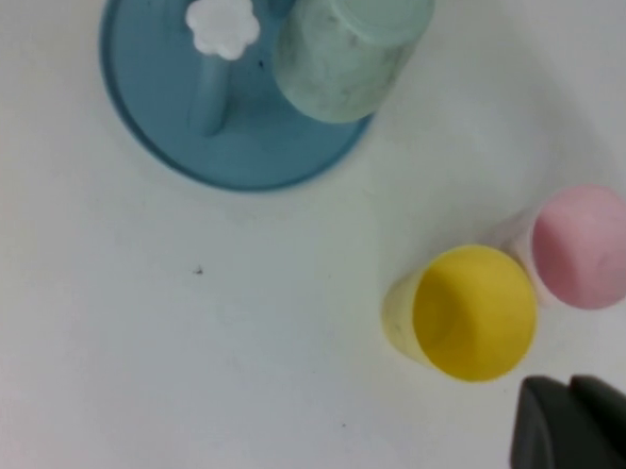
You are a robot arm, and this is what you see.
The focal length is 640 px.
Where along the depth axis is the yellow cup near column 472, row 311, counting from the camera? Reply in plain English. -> Approximately 41.7cm.
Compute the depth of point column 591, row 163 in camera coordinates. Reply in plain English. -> The camera is 48.7cm from point column 591, row 163.
